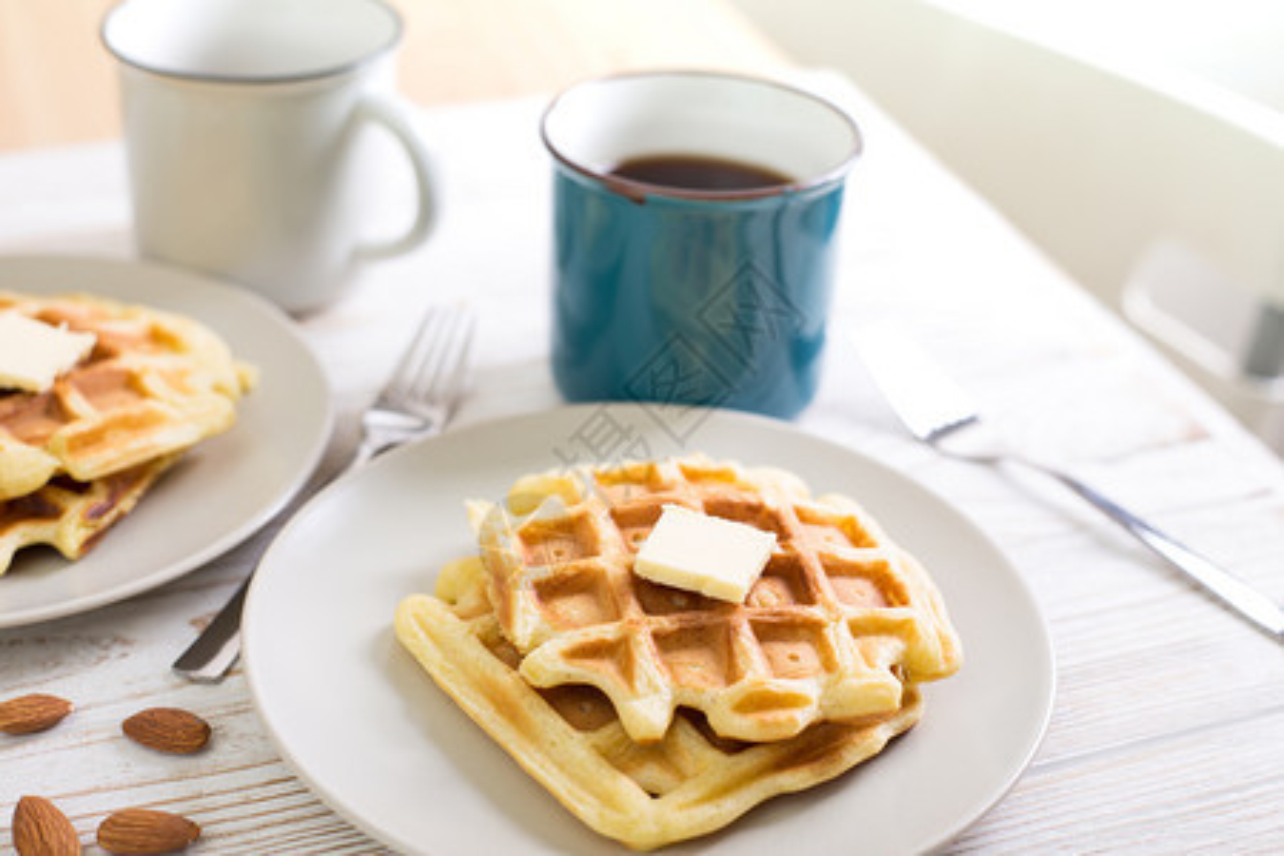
In real life, the waffle located at (x=691, y=640) is about 12 cm long.
Between the metal fork located at (x=380, y=432) and the waffle located at (x=691, y=640), the one lying at greater depth is the metal fork.
From the image, the width of the blue ceramic mug located at (x=694, y=238) is estimated at 8 cm.
